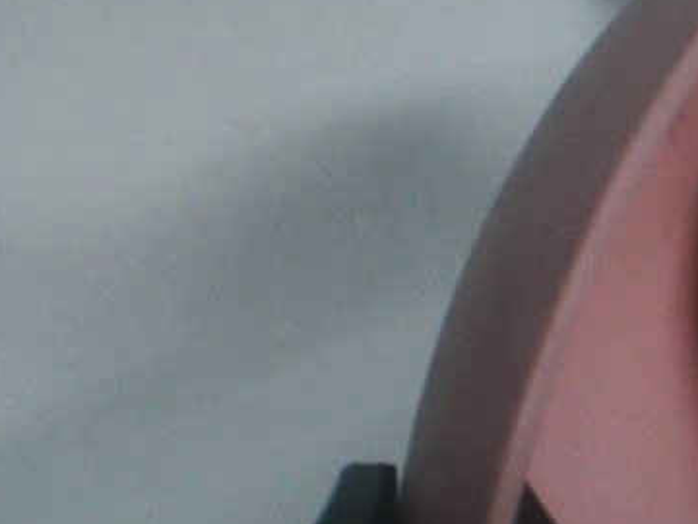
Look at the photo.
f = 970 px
Between the surface at 53,490 and the surface at 351,480, the one lying at greater depth is the surface at 53,490.
As far as I can tell, the surface at 45,305 is 27.2 cm from the camera.
For the surface at 156,517 versus the surface at 559,280, the deeper object is the surface at 156,517.
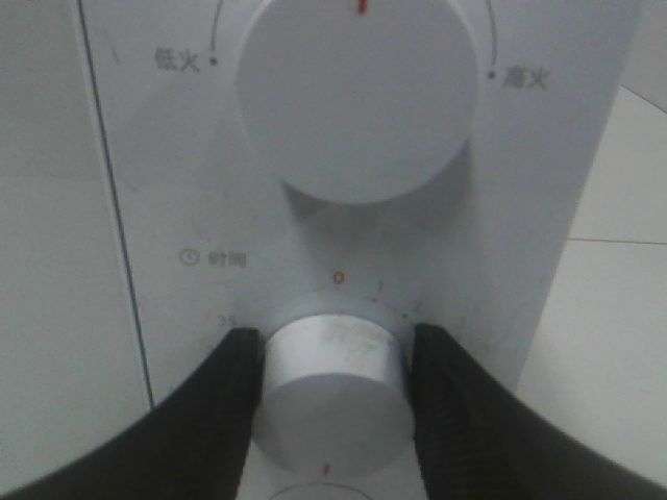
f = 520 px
Between the surface at 468,360 and the surface at 592,380, the one lying at greater depth is the surface at 592,380.
As far as I can tell, the surface at 230,234 is 10.7 cm from the camera.
For the surface at 652,467 versus the surface at 352,374, the deeper object is the surface at 652,467.
